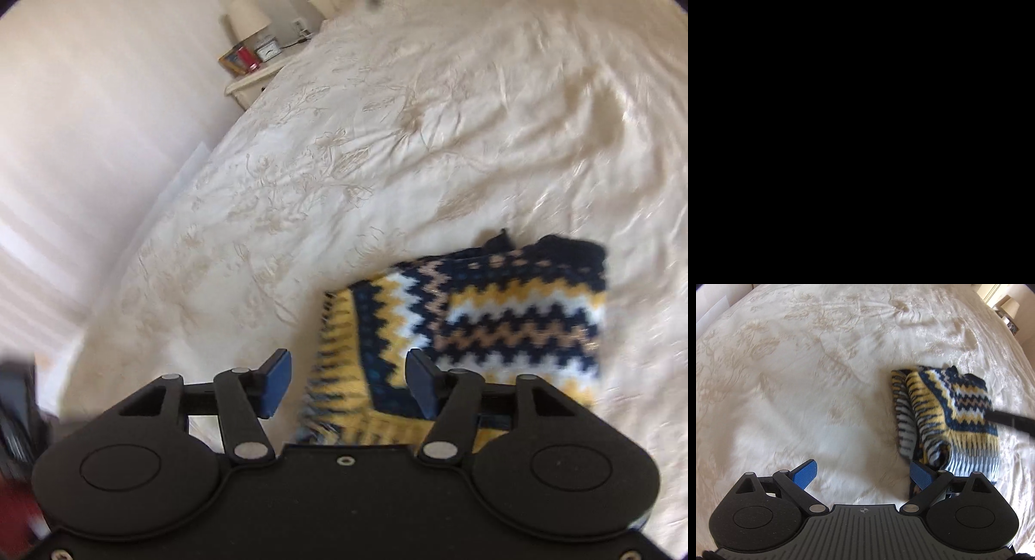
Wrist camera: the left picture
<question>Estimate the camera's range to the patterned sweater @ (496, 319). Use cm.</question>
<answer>About 20.1 centimeters.</answer>
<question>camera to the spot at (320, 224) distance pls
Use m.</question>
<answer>The spot at (320, 224) sits about 0.368 meters away.</answer>
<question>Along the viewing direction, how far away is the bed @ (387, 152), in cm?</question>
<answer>Around 38.7 centimeters.</answer>
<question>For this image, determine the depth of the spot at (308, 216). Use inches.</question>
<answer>The spot at (308, 216) sits about 15.2 inches away.</answer>
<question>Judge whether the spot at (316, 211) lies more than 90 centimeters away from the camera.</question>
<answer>no</answer>
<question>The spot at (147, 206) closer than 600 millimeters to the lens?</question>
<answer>no</answer>
